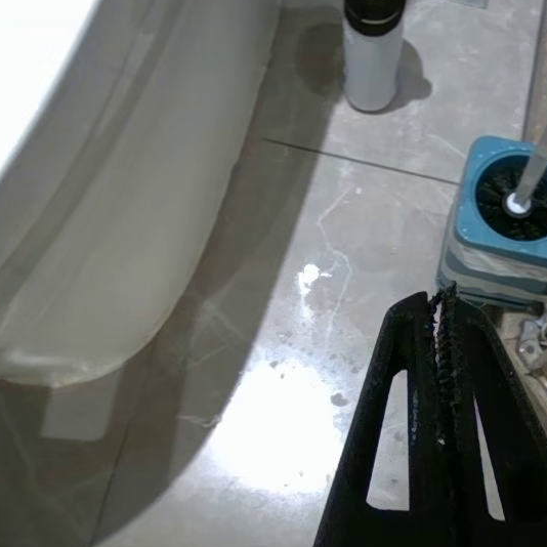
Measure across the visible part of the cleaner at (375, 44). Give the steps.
Physical span ≈ 5.5 cm
Edges: (343, 43), (401, 46)
Apparent span = √((401 − 343)² + (46 − 43)²) = 58 px
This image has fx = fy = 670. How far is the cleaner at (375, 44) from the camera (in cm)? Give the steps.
Depth = focal length × physical span ÷ apparent span = 670 × 5.5 ÷ 58 = 63.5 cm
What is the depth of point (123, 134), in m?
0.401
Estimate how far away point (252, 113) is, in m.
0.708
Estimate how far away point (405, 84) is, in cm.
72.6
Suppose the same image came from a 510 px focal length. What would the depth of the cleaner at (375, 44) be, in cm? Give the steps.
Depth = focal length × physical span ÷ apparent span = 510 × 5.5 ÷ 58 = 48.4 cm
